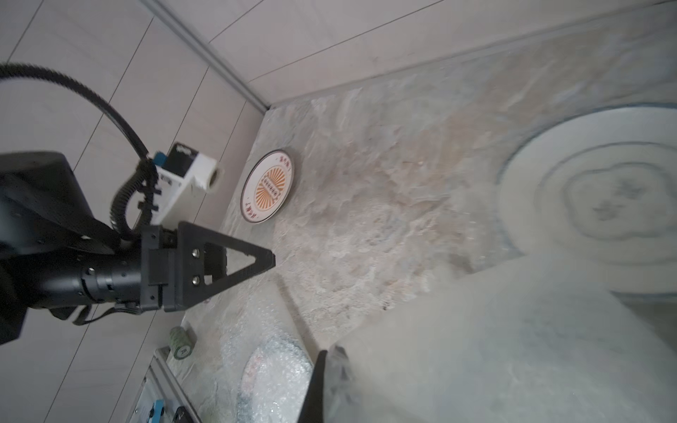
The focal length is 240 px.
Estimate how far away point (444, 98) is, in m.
0.377
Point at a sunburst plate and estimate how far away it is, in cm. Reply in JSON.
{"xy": [269, 187], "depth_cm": 57.7}
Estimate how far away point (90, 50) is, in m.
0.499
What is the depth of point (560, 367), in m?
0.214
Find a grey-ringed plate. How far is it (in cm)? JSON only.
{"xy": [586, 204], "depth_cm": 24.0}
